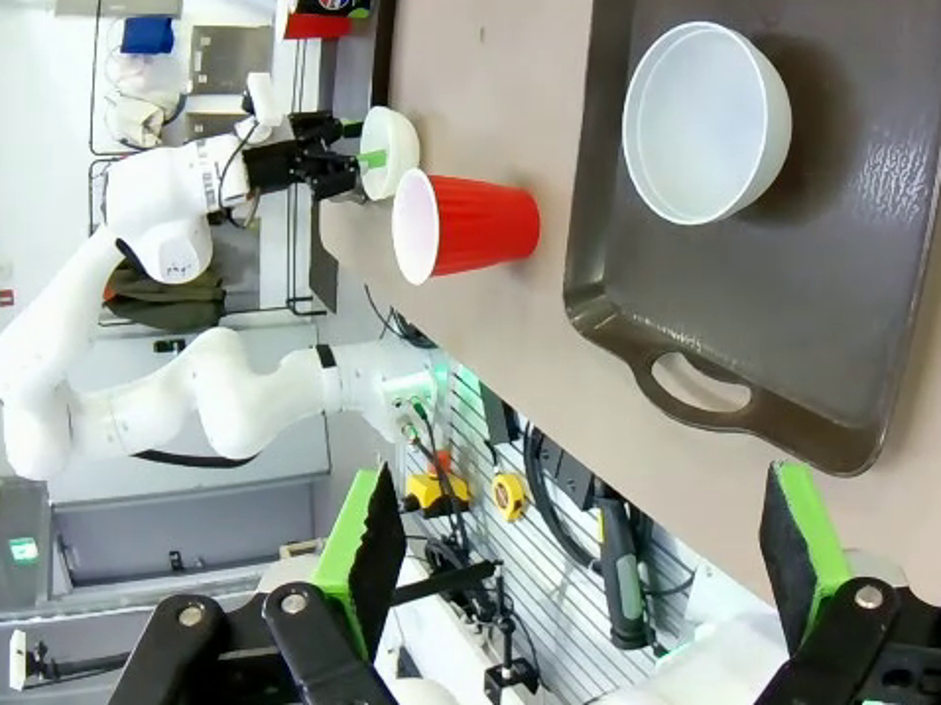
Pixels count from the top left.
Prompt: Which is closer to the camera if you compare the bowl at pixel (707, 113) and the red cup?
Response: The bowl.

Prompt: I need the width of the red cup.
Response: Around 7.6 cm.

Prompt: If you measured the red cup with a tape, what would you get along its longest side?
Response: Around 13.4 cm.

Prompt: Next, the distance between the bowl at pixel (707, 113) and the tray at pixel (790, 298).
Response: Around 12.5 cm.

Prompt: Please report the distance between the lens and the tray at pixel (790, 298).
Response: Around 40.3 cm.

